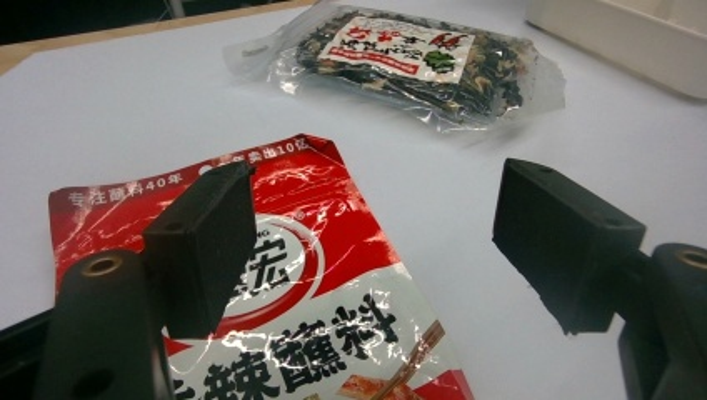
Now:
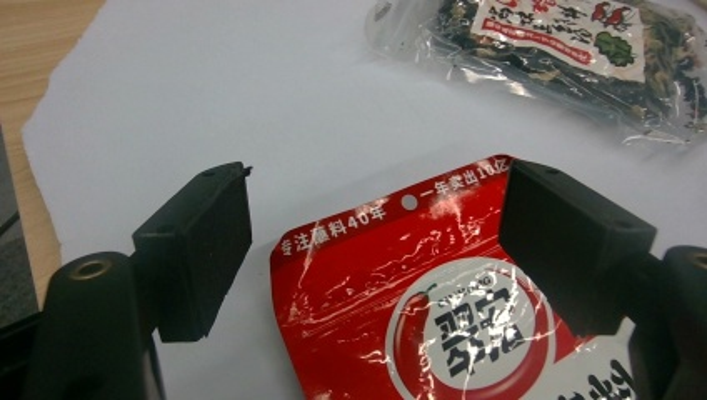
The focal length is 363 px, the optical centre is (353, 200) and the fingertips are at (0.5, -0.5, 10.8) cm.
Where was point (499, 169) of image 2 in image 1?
[299, 147]
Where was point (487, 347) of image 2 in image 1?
[250, 285]
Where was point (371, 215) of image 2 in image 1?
[168, 180]
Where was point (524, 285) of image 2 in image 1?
[301, 236]
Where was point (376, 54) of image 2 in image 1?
[239, 79]
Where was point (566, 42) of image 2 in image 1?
[398, 59]
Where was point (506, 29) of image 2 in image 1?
[348, 53]
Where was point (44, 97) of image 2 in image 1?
out of view
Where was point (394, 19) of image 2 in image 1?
[265, 55]
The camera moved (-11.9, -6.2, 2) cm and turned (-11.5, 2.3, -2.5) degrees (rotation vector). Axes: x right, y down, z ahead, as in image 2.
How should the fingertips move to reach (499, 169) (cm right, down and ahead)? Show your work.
Same point in image 1: (299, 147)
Lens distortion: small
With the camera's turn undone = (299, 147) rotated by (11.5, -2.3, 2.5) degrees = (285, 66)
Disparity in x = 285 - 499 = -214 px
Pixels from centre = 285 - 353 = -68 px
Depth = (focal length · move right - pixels from centre · move ahead) / disparity = (363 · (-11.9) - (-68) · 2) / (-214) = (-4319.7 - (-136)) / (-214) = -4183.7 / (-214) = 19.6 cm
Right of the camera = (x - centre x) · depth / focal length = (499 - 353) · 19.6 / 363 = 7.9 cm
Down from the camera = (y - centre y) · depth / focal length = (169 - 200) · 19.6 / 363 = -1.7 cm
Offset = (right, down, depth) - fingertips = (7.9, -1.7, 19.6) - (0.5, -0.5, 10.8) = (7.4, -1.2, 8.8) cm
If I closed now, would that point be between the fingertips? no
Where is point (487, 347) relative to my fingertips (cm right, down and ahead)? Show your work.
Same point in image 1: (250, 285)
Lens distortion: small
With the camera's turn undone = (250, 285) rotated by (11.5, -2.3, 2.5) degrees = (235, 206)
Disparity in x = 235 - 487 = -252 px
Pixels from centre = 235 - 353 = -118 px
Depth = (focal length · move right - pixels from centre · move ahead) / disparity = (363 · (-11.9) - (-118) · 2) / (-252) = (-4319.7 - (-236)) / (-252) = -4083.7 / (-252) = 16.2 cm
Right of the camera = (x - centre x) · depth / focal length = (487 - 353) · 16.2 / 363 = 6.0 cm
Down from the camera = (y - centre y) · depth / focal length = (347 - 200) · 16.2 / 363 = 6.6 cm
Offset = (right, down, depth) - fingertips = (6.0, 6.6, 16.2) - (0.5, -0.5, 10.8) = (5.5, 7.1, 5.4) cm
If I closed now, would that point be between the fingertips? no
